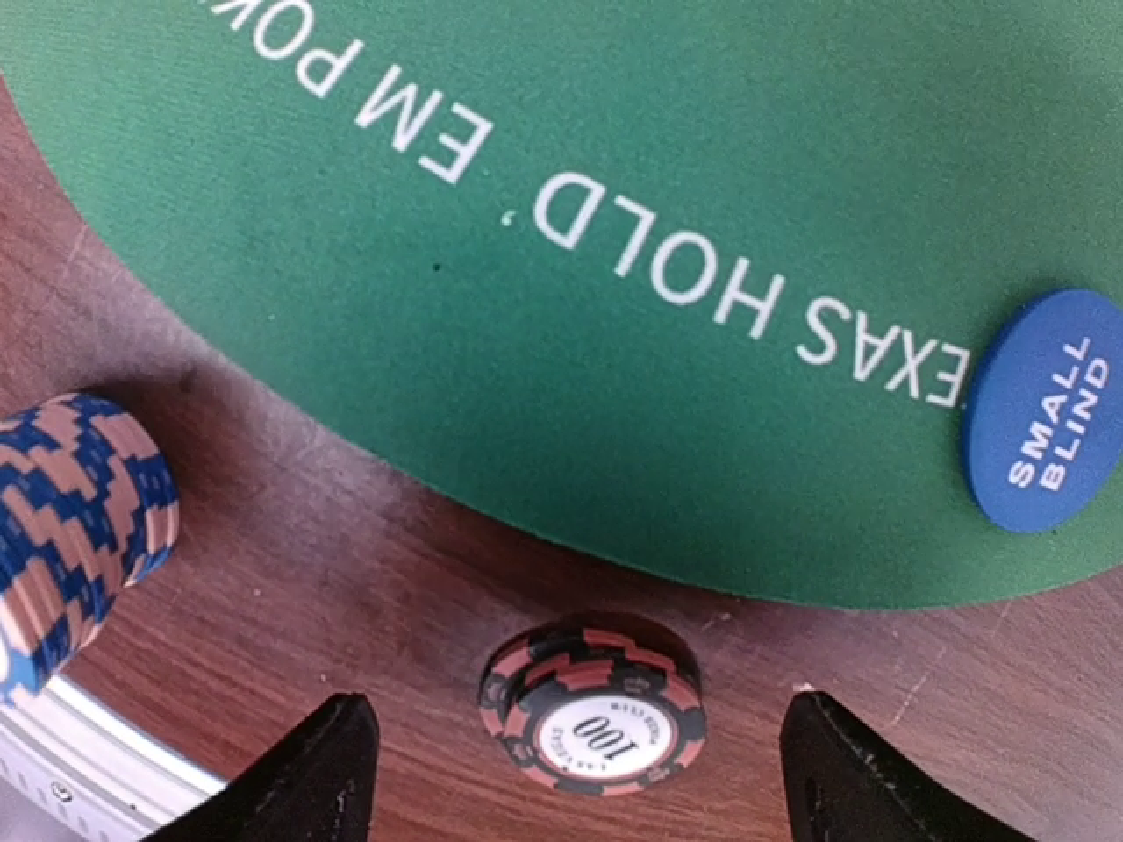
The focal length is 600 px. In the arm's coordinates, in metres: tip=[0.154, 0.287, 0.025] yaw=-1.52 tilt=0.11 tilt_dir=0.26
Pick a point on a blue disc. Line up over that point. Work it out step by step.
Blue disc: at (1043, 421)
Where the gripper would land: (580, 701)
Error right in the image ≈ 0.086 m
Error up in the image ≈ 0.051 m
Image right, in the arm's axes = (cos(yaw), sin(yaw)) = (cos(-1.52), sin(-1.52)) = (0.051, -0.999)
Image up, in the arm's axes = (-sin(yaw), cos(yaw)) = (0.999, 0.051)
Move = error right × image right + error up × image up = 0.086 × (0.051, -0.999) + 0.051 × (0.999, 0.051) = (0.055, -0.083) m
New position = tip + move = (0.154, 0.287) + (0.055, -0.083) = (0.209, 0.204) m
Length of the move = √(0.055² + (-0.083)²) = 0.100 m
Already lined up (within 0.02 m)? 0.100 ≥ 0.02, so no
